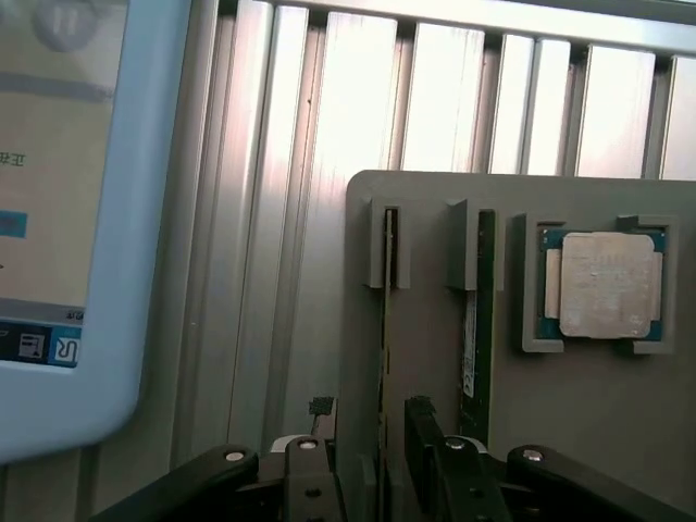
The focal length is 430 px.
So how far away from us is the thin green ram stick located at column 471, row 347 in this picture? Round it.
17cm or so.

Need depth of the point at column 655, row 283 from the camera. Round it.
It's 18cm away.

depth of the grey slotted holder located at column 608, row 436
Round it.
The depth is 19cm.

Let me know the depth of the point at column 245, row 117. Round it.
I'd say 19cm.

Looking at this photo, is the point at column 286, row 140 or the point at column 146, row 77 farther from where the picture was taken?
The point at column 286, row 140, by depth.

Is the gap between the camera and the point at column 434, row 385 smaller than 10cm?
No.

